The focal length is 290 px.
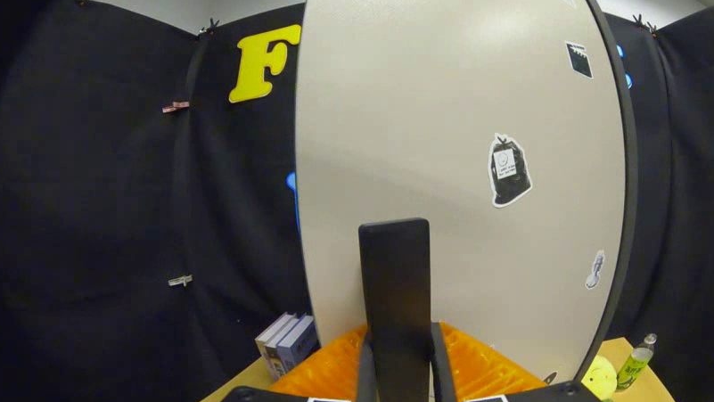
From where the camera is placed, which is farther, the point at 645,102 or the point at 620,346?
the point at 645,102

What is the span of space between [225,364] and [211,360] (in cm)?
5.5

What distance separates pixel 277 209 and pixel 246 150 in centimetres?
23.0

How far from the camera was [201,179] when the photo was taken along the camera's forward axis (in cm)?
86.7

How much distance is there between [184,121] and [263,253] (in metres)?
0.59

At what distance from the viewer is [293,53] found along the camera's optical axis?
2.544ft

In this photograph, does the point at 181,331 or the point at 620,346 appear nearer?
the point at 620,346

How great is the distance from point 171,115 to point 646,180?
1.61 metres

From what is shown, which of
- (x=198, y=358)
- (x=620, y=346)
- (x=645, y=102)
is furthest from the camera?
(x=198, y=358)

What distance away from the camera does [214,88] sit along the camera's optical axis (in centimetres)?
85.4

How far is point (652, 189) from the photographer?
1.893 feet

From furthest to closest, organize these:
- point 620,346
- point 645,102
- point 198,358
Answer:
point 198,358, point 645,102, point 620,346

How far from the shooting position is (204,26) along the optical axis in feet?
2.90

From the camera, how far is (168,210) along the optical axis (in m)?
0.83

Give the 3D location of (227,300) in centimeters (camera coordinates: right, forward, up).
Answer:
(-46.1, 88.9, -38.6)

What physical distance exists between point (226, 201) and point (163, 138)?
1.141 feet

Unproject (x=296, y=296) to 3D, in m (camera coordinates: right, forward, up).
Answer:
(-0.193, 0.832, -0.326)

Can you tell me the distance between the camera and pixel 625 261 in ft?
0.69

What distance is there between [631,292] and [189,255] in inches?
60.93

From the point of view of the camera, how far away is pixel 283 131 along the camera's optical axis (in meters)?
0.80

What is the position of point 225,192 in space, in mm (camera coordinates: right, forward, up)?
(-418, 856, 28)

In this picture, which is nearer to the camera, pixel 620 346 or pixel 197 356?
pixel 620 346

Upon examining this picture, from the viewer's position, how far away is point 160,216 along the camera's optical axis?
0.80 m
